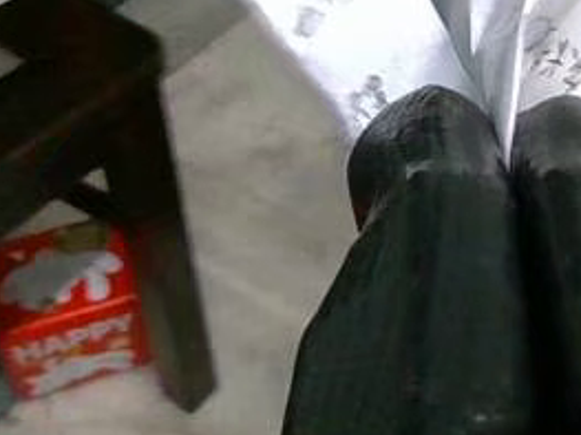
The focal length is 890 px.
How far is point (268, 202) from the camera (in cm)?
103.7
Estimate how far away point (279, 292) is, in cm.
95.1
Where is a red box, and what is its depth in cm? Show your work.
Location: (62, 283)
Edges: (48, 233), (81, 381)
Apparent span = sqrt((81 - 48)^2 + (381 - 233)^2) = 152 px
Real span: about 14.7 cm
Depth = focal length * real span / apparent span = 890 * 14.7 / 152 = 86.1 cm
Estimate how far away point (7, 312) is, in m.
0.795
